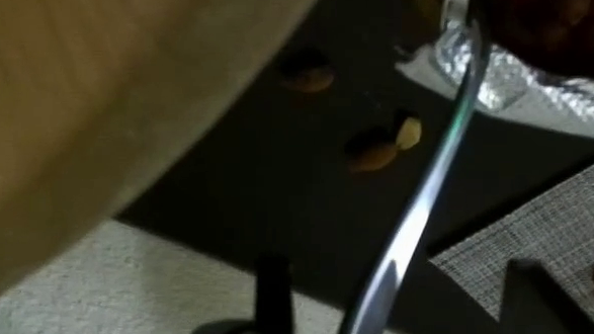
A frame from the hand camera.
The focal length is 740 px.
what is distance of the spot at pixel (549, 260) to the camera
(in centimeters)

39.1

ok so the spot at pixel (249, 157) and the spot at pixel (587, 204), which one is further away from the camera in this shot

spot at pixel (587, 204)

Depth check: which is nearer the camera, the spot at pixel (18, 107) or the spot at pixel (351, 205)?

spot at pixel (18, 107)

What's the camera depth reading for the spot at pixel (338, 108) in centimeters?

29.7

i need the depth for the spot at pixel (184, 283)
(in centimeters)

32.3

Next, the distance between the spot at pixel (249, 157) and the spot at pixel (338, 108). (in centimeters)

4.2

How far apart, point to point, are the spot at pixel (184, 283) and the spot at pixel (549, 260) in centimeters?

19.3

